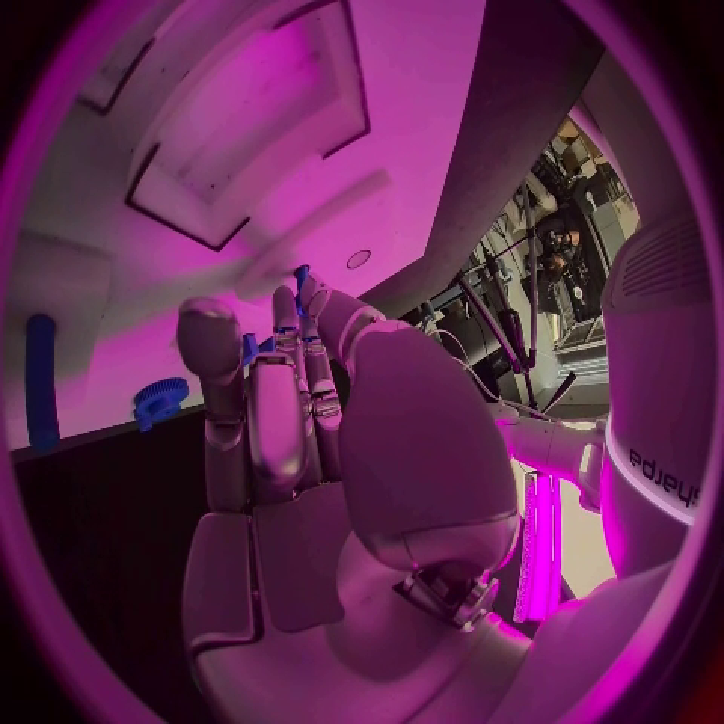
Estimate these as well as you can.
(1) Of the spot at (x=341, y=174) and the spot at (x=471, y=349), is the latter farther from the camera?
Solution: Yes
(2) Which of the spot at (x=406, y=278) and the spot at (x=335, y=275) is at the front, depth-wise? Reply in plain English.
Solution: Comparing the spot at (x=406, y=278) with the spot at (x=335, y=275), the nearer to the camera is the spot at (x=335, y=275).
(3) Depth of the spot at (x=490, y=213) from the viewer? Reply in plain English.
Solution: The estimated depth of the spot at (x=490, y=213) from the camera is 0.217 meters.
(4) please estimate depth for the spot at (x=355, y=211)
Reply in plain English.
Solution: The spot at (x=355, y=211) lies at roughly 0.108 meters from the camera.
(5) If I'm looking through this camera, how far away is the spot at (x=296, y=178)? Reply in plain English.
Solution: From where the picture was taken, the spot at (x=296, y=178) is about 0.061 meters away.
